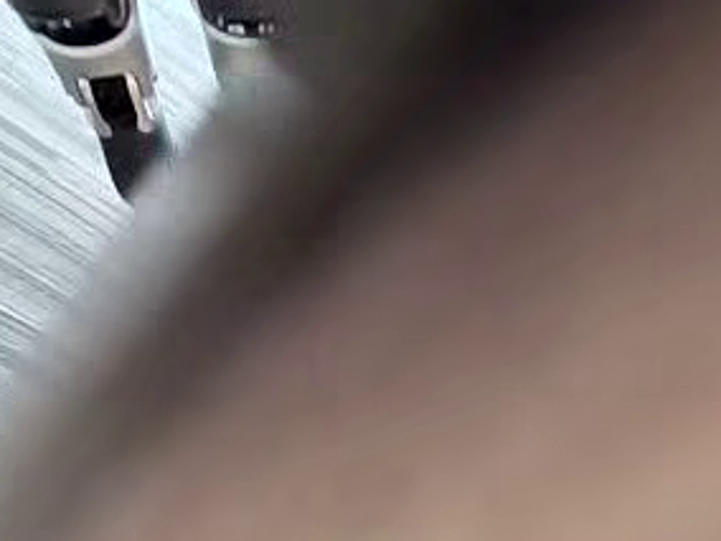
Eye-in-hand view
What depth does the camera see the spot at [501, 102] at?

About 7.5 cm

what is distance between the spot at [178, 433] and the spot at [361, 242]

About 3.6 cm

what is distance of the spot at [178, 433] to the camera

About 9.6 cm

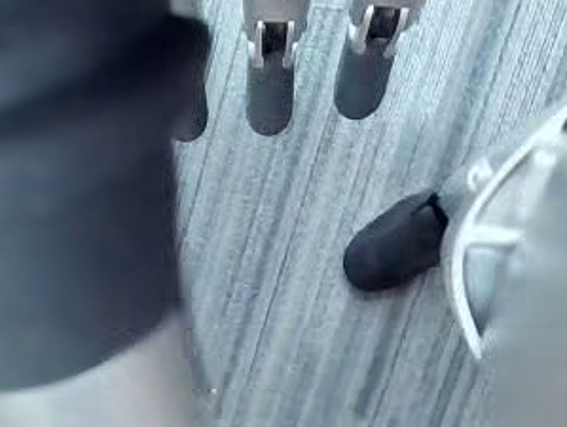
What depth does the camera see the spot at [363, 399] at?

About 58.2 cm

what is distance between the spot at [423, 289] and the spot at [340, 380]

About 12.3 cm

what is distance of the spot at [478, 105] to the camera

About 57.3 cm

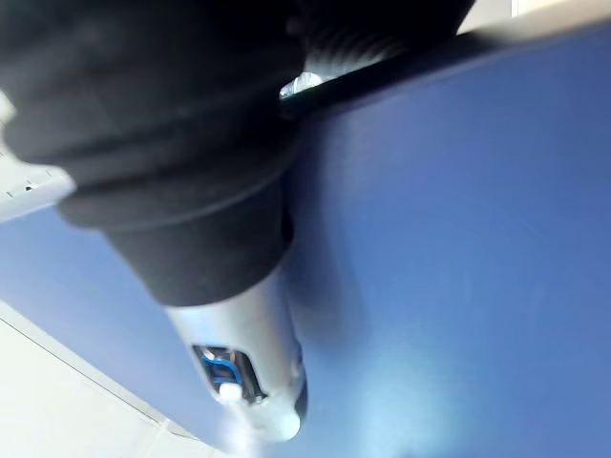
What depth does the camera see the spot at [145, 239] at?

About 6.3 cm

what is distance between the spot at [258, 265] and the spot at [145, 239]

About 2.6 cm

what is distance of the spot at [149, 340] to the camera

About 17.8 cm

